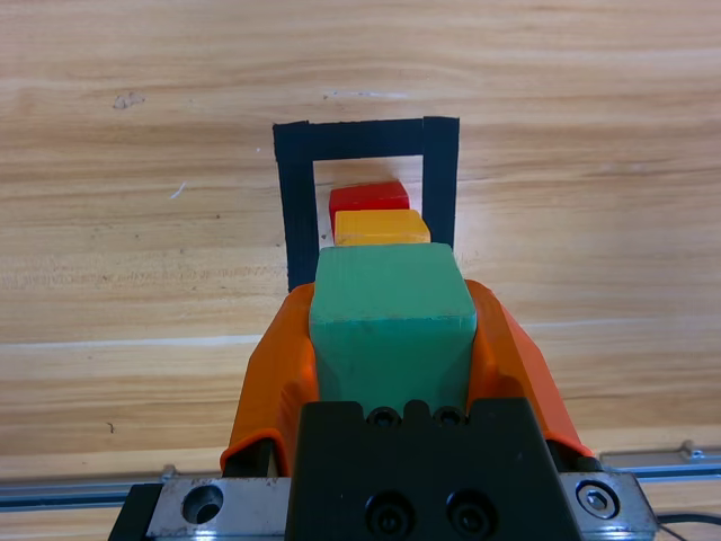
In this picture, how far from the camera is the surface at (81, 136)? Approximately 243 mm.
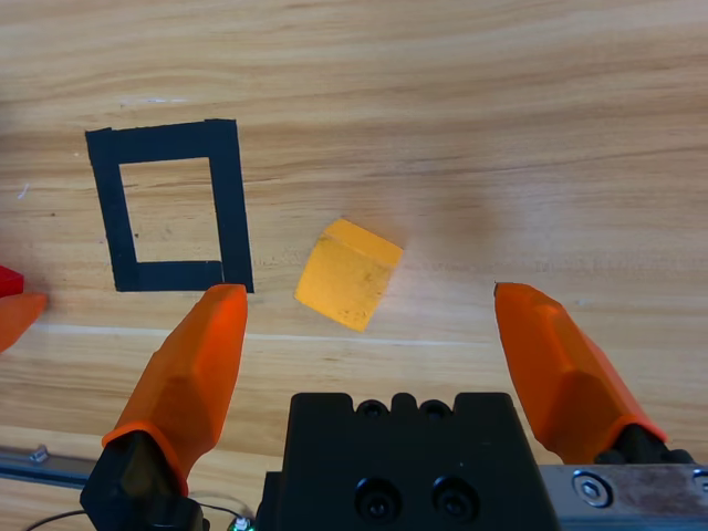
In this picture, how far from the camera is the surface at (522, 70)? Approximately 206 mm.
